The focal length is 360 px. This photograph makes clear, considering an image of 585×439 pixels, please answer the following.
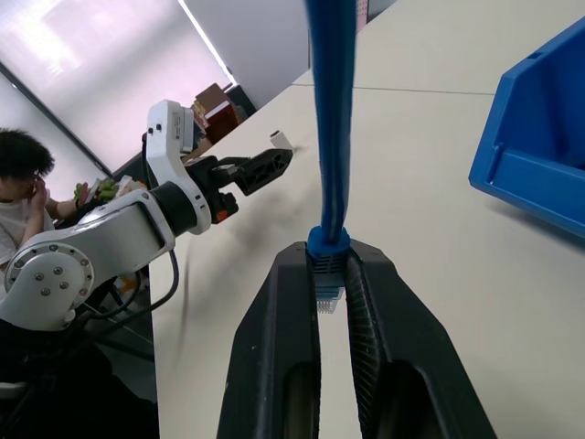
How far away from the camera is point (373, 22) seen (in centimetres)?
73.8

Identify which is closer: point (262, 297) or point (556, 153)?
point (262, 297)

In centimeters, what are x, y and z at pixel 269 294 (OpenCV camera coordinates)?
(-0.3, 1.5, 7.0)

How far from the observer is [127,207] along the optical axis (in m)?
0.29

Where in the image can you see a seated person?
[23, 187]

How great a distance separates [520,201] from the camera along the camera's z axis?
0.19 meters

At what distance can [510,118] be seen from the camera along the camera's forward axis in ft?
0.66

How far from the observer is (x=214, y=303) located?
325 millimetres

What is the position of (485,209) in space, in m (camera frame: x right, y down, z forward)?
(0.130, -0.006, 0.232)

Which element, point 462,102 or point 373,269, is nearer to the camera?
point 373,269

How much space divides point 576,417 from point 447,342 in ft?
0.42

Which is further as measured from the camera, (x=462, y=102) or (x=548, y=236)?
(x=462, y=102)

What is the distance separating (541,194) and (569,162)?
64mm

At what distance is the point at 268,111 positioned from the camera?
68.4cm

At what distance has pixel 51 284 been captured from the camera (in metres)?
0.26

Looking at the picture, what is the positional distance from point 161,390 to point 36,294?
0.384 feet

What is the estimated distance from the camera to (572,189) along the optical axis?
0.543 feet
